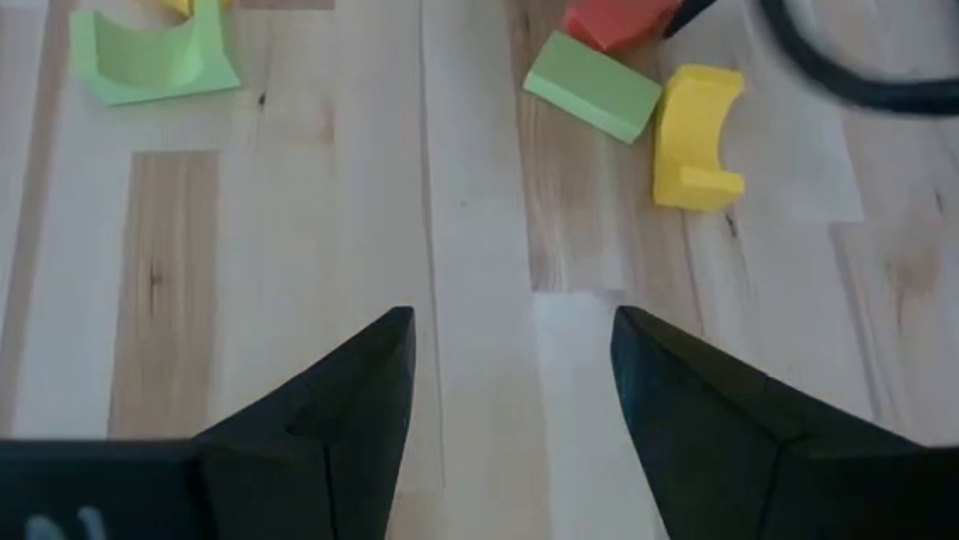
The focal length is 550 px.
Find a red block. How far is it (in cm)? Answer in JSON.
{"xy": [620, 14], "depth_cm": 27.4}
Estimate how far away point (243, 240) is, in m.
0.24
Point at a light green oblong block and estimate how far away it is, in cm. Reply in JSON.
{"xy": [141, 65], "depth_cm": 24.5}
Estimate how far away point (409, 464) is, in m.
0.23
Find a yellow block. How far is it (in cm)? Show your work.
Location: (696, 185)
Edge pixels: (699, 65), (699, 209)
Size in the image = 209 − 65 = 144 px
Actual size ≈ 6.7 cm
Distance = focal length × actual size / size in the image = 550 × 6.7 / 144 = 25.6 cm
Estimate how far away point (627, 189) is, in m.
0.27
